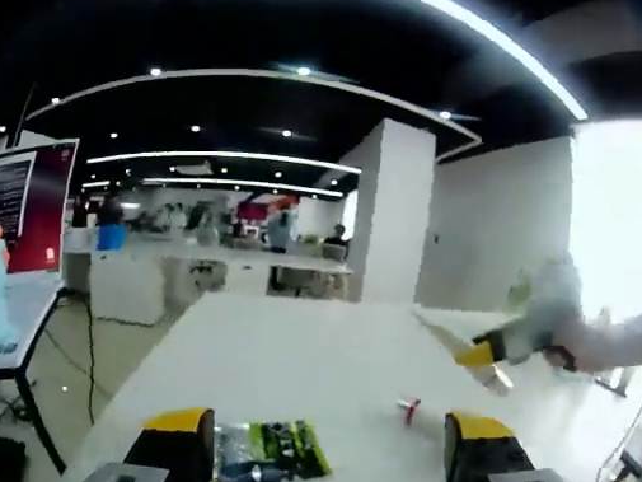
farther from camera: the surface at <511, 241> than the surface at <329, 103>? No
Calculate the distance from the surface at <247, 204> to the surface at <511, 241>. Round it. About 4.3 metres
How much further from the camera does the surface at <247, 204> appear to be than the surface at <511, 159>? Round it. About 2.5 metres
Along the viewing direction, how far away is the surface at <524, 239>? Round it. About 2.2 metres
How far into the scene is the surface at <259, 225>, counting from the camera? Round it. About 4.7 metres
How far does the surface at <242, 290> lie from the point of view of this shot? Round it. About 2.4 metres
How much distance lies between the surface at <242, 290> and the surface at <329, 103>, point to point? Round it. About 2.4 metres
